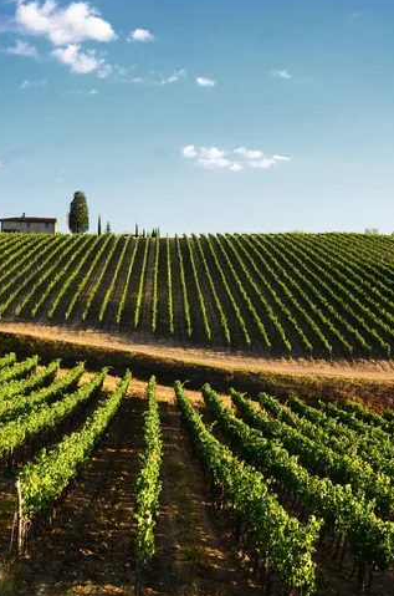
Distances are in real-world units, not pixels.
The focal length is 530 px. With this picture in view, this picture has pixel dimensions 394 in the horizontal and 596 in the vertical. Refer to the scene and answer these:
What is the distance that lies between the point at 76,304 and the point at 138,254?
2198 centimetres

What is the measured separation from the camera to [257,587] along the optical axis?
559 inches

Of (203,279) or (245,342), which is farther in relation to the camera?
(203,279)

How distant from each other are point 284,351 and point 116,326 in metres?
17.3

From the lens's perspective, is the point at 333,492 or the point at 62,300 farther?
the point at 62,300

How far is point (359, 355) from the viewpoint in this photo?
49390 mm

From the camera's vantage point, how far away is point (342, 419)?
3296 centimetres

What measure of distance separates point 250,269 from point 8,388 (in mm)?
47400

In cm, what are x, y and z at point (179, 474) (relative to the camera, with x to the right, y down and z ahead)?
(-76, 767, 2287)

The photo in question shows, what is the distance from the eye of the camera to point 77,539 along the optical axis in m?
16.0

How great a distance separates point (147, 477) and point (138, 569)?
3.15 m

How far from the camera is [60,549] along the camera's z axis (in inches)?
602

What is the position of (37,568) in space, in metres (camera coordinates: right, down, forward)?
(-4.31, 7.30, 14.13)

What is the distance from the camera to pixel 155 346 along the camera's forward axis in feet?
168

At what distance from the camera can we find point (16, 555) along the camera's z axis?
14078 millimetres

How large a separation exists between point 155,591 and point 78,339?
38.7 m

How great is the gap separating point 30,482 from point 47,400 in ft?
52.3

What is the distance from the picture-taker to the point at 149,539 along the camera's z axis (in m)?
13.3

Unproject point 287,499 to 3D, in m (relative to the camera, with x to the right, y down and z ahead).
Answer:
(3.42, 7.59, 19.86)

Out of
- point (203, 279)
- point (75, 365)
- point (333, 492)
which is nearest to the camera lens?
point (333, 492)

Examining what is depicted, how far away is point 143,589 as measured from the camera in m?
13.5

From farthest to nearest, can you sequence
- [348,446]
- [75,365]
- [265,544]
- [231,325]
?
[231,325]
[75,365]
[348,446]
[265,544]

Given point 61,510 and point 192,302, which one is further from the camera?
point 192,302
